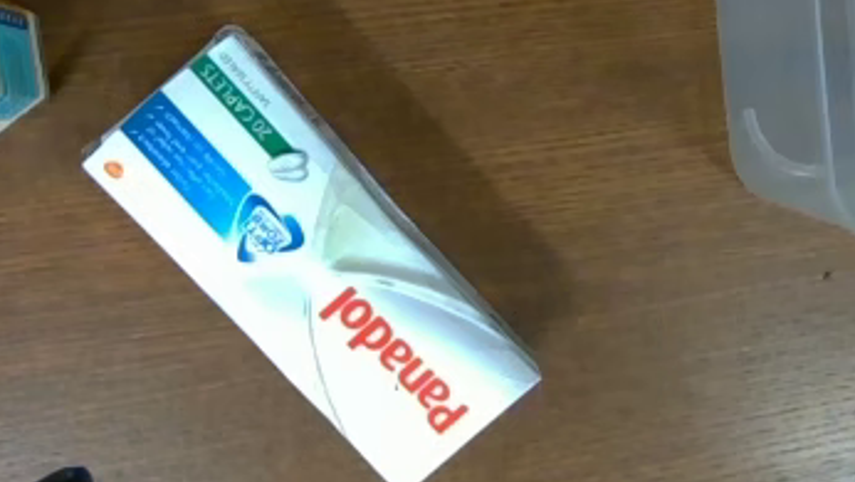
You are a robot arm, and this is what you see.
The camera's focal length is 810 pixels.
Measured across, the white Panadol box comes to 0.05 m.
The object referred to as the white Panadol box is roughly 0.12 m long.
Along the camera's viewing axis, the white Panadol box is 0.20 m out.
